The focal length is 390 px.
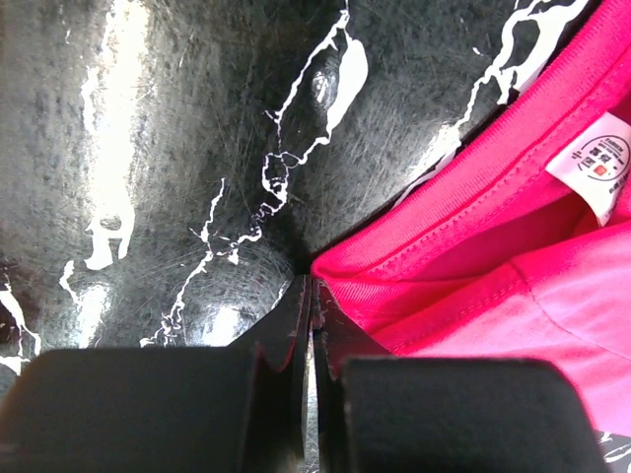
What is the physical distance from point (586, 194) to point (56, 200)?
0.561ft

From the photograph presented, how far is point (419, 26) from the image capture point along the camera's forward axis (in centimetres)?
10.8

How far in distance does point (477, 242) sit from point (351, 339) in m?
0.080

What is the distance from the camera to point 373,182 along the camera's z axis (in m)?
0.133

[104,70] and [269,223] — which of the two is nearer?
[104,70]

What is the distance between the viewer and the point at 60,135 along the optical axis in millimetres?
109

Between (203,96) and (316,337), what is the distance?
2.91 inches

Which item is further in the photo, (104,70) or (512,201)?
(512,201)

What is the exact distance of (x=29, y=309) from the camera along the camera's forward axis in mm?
139

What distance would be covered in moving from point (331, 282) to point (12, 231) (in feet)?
0.353

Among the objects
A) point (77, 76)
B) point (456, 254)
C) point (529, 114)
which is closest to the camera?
point (77, 76)

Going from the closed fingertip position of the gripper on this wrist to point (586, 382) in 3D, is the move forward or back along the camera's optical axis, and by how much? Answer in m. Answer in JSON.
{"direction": "forward", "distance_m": 0.025}

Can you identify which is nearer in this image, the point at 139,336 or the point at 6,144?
the point at 6,144

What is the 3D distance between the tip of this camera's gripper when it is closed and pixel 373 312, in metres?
0.026

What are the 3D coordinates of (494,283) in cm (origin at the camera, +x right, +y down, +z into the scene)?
(6.1, 1.5, 13.2)

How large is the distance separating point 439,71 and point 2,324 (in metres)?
0.176

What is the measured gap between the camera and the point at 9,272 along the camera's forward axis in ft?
0.425

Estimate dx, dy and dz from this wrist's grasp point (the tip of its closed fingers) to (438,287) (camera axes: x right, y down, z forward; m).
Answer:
(0.049, -0.001, 0.001)

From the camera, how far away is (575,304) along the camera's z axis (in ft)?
0.432

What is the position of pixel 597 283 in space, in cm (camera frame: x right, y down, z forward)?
(9.4, 1.4, 12.7)

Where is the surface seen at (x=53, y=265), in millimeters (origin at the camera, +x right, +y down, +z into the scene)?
(-90, 9, 131)

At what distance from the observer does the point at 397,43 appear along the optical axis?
109mm

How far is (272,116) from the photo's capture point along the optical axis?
0.378 feet

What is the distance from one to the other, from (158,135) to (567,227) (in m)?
0.146

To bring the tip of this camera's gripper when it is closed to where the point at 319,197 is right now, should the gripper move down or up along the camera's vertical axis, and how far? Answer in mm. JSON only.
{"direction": "up", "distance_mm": 34}

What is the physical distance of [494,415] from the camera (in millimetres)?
31

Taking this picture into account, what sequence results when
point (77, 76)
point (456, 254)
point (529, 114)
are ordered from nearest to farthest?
point (77, 76)
point (529, 114)
point (456, 254)
